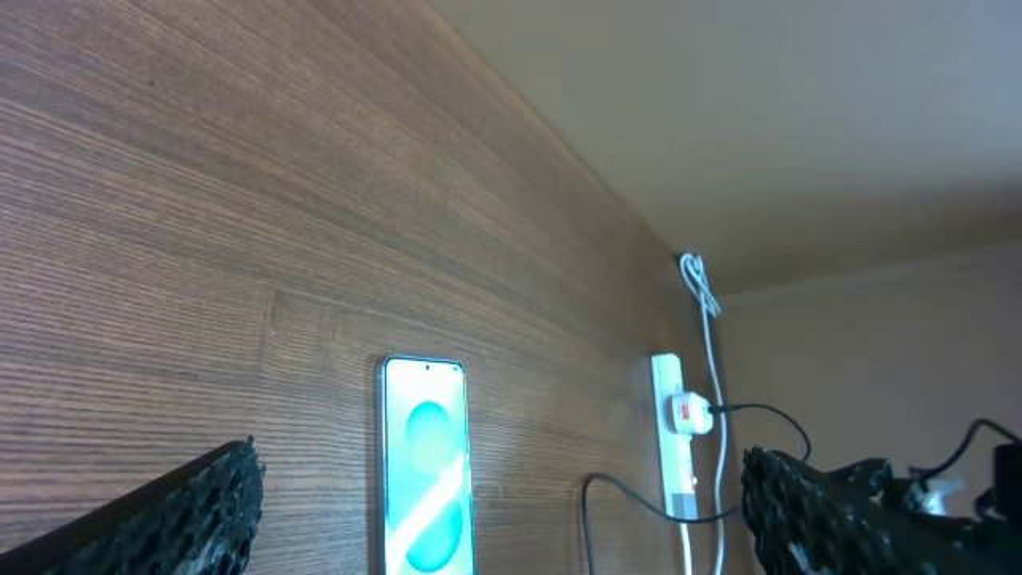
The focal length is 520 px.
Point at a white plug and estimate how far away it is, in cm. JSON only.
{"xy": [690, 408], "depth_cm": 62.8}
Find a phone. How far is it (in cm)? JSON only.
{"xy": [423, 476], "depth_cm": 29.8}
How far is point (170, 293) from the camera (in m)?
0.214
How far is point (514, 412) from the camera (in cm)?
40.1
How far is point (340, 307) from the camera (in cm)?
28.6
